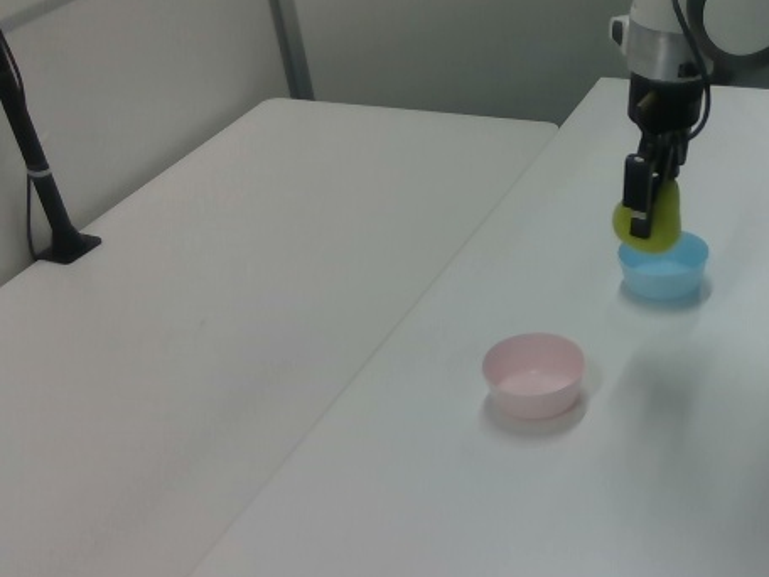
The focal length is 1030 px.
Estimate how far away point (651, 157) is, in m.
1.038
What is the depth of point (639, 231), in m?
1.087
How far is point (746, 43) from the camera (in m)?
0.847
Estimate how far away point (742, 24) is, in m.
0.838
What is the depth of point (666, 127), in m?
1.021
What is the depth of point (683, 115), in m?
1.017
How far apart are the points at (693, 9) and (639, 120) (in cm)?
17.5
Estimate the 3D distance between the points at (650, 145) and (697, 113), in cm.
5.6
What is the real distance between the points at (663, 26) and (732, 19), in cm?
12.9
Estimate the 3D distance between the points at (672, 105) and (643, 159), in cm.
5.8
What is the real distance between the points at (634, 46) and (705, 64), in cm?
7.0
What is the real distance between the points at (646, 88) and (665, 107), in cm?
2.6
